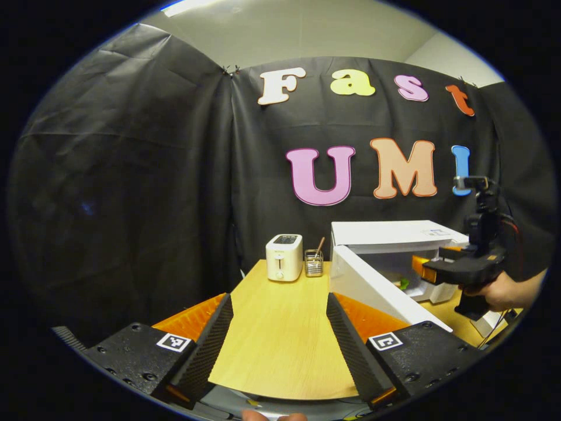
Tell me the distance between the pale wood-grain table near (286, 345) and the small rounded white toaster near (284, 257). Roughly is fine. The distance is about 35 cm.
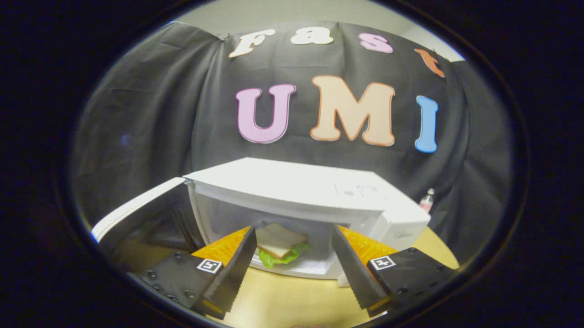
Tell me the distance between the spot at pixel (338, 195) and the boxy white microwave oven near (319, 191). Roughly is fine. The distance is about 3 cm.
